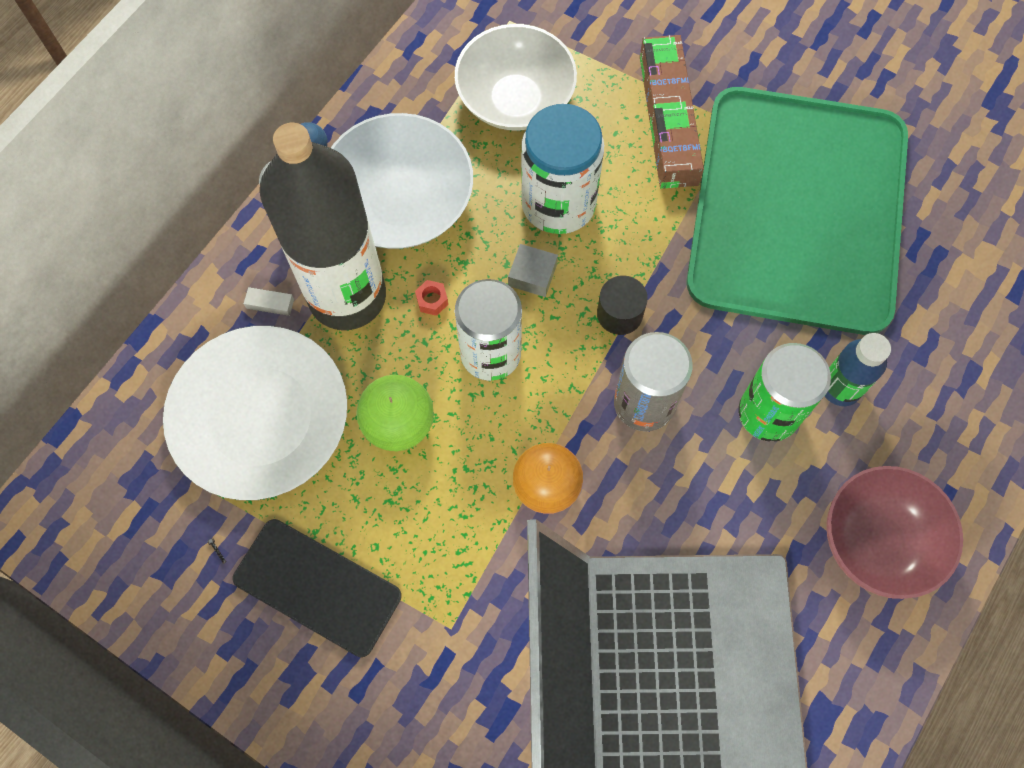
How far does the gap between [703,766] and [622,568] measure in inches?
7.84

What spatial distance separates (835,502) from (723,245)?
0.317 meters

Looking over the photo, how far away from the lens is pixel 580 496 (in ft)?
3.610

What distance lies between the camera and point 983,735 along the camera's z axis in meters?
1.758

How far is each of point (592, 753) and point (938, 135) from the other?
31.79 inches

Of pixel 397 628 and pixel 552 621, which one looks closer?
pixel 552 621

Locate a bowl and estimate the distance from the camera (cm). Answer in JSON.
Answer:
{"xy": [894, 532], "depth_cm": 108.2}

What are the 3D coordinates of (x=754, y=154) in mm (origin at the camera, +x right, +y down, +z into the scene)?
(282, -267, 1234)

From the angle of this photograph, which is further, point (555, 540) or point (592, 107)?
point (592, 107)

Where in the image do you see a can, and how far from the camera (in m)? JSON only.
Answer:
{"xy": [784, 392], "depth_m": 1.009}

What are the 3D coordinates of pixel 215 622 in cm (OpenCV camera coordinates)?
(-29.6, 23.8, 105.8)

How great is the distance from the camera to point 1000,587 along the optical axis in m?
1.841

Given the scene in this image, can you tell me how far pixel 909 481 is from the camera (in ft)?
3.507

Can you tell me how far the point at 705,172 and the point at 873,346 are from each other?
305 mm

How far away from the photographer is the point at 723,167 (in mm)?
1229

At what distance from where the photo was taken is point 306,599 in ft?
3.467

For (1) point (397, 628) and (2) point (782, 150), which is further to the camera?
(2) point (782, 150)

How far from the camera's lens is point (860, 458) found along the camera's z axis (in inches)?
43.82

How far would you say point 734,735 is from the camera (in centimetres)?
100.9
